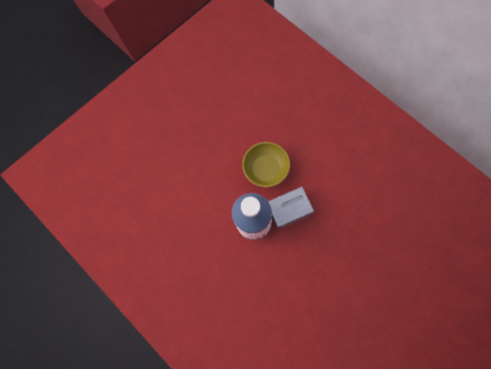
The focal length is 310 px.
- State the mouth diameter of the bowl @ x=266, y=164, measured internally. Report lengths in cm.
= 9
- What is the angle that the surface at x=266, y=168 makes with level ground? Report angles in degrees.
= 0
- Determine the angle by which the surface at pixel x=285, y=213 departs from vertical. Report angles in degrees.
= 90
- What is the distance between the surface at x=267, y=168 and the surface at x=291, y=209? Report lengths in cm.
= 11
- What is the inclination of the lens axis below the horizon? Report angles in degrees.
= 72
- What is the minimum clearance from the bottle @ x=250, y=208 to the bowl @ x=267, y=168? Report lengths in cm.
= 4
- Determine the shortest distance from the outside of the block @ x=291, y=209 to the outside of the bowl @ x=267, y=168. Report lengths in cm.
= 3
